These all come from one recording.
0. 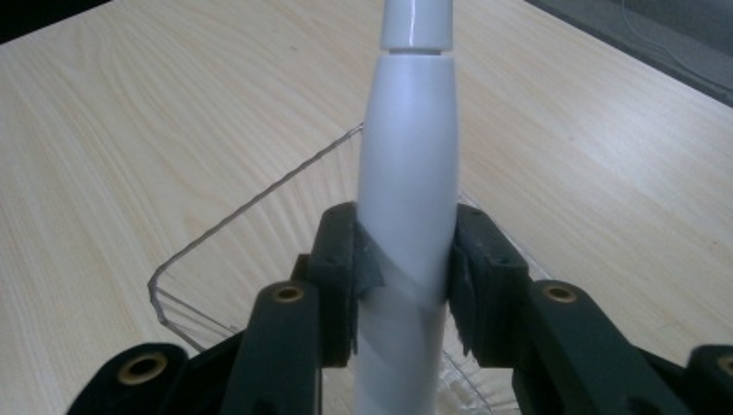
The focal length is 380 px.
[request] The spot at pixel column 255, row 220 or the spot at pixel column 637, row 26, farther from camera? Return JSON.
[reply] {"value": "spot at pixel column 637, row 26"}
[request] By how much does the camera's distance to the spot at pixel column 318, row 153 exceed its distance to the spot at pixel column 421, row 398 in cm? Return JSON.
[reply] {"value_cm": 16.9}
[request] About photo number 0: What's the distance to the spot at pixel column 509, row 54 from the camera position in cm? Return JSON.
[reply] {"value_cm": 31.4}
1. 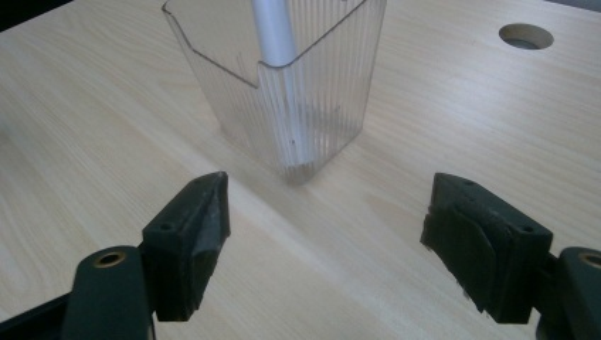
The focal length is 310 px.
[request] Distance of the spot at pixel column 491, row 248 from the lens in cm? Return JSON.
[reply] {"value_cm": 7.1}
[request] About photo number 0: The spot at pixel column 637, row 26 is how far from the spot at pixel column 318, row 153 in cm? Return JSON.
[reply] {"value_cm": 135.9}
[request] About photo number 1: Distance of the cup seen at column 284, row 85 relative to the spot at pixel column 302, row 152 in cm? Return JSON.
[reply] {"value_cm": 5.9}
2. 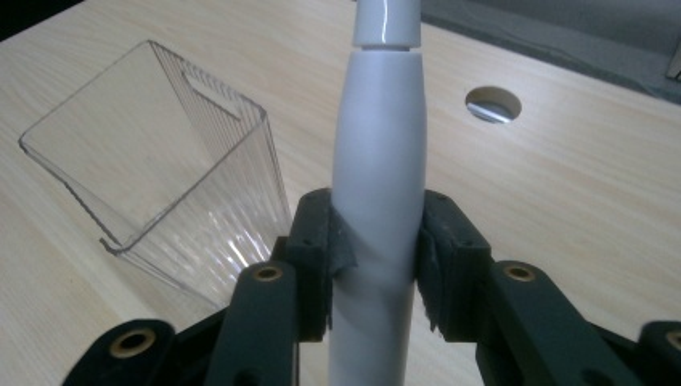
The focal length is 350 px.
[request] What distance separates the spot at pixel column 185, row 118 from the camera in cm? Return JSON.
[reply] {"value_cm": 24.6}
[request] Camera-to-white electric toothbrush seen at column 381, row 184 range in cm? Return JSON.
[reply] {"value_cm": 8.3}
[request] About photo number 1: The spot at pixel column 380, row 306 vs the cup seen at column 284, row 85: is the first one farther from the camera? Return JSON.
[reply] {"value": true}
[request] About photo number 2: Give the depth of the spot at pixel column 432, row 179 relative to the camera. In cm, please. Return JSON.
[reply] {"value_cm": 27.8}
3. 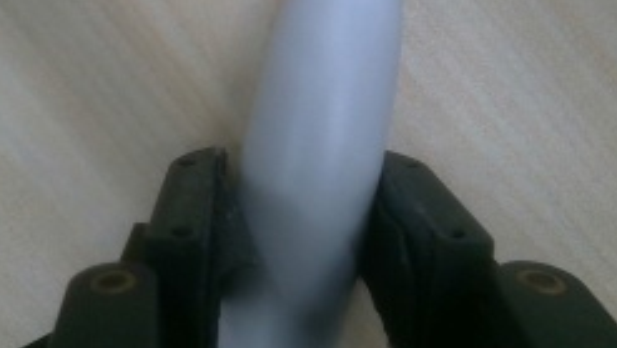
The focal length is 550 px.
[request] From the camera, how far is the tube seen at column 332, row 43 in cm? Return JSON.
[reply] {"value_cm": 8.1}
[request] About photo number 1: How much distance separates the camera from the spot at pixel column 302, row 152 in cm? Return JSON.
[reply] {"value_cm": 19.9}
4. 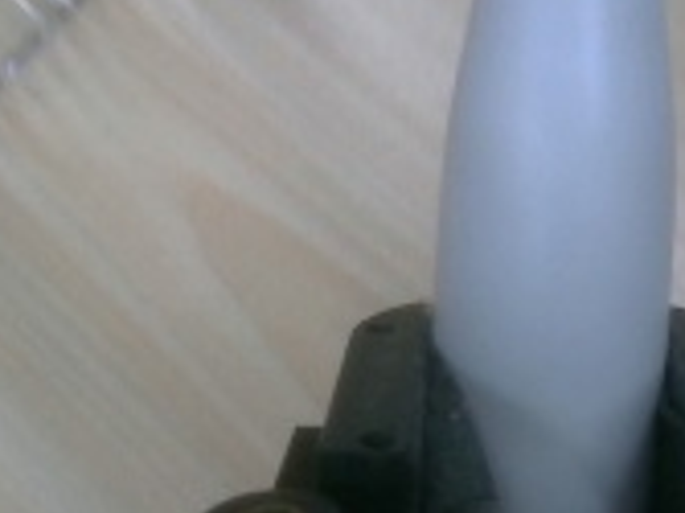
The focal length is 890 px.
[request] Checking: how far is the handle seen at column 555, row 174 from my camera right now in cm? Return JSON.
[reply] {"value_cm": 8.0}
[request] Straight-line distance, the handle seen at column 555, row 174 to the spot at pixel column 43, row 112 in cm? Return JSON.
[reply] {"value_cm": 12.6}
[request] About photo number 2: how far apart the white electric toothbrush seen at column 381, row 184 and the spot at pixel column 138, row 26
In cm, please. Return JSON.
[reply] {"value_cm": 48.3}
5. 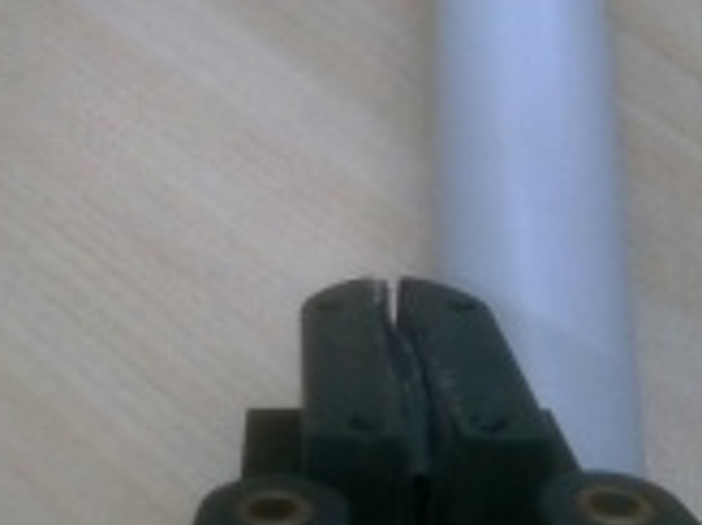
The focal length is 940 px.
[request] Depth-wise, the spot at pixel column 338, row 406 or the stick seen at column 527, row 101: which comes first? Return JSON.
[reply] {"value": "spot at pixel column 338, row 406"}
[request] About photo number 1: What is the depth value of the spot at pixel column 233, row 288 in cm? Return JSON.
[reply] {"value_cm": 18.9}
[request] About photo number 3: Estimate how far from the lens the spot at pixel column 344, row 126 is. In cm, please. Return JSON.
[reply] {"value_cm": 8.3}
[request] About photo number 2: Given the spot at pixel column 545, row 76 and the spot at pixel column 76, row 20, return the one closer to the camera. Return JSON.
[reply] {"value": "spot at pixel column 545, row 76"}
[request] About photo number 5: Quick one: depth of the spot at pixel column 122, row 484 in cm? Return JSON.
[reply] {"value_cm": 13.2}
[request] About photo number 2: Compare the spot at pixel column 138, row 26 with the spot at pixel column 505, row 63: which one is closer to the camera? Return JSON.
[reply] {"value": "spot at pixel column 505, row 63"}
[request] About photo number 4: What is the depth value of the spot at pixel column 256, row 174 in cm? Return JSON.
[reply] {"value_cm": 17.3}
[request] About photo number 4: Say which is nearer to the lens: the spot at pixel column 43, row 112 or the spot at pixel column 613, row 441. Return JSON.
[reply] {"value": "spot at pixel column 613, row 441"}
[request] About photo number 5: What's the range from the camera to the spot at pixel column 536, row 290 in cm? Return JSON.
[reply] {"value_cm": 10.8}
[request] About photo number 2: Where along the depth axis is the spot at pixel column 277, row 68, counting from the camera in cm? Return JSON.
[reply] {"value_cm": 36.9}
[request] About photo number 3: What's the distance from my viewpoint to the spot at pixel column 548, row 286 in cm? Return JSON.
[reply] {"value_cm": 7.1}
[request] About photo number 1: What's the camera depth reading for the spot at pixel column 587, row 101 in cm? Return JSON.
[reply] {"value_cm": 25.4}
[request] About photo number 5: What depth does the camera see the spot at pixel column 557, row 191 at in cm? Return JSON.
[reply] {"value_cm": 13.0}
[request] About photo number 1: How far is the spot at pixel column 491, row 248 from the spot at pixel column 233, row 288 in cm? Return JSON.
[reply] {"value_cm": 15.5}
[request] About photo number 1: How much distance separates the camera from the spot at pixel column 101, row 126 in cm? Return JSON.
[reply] {"value_cm": 28.5}
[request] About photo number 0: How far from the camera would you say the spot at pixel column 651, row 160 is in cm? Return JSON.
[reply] {"value_cm": 25.6}
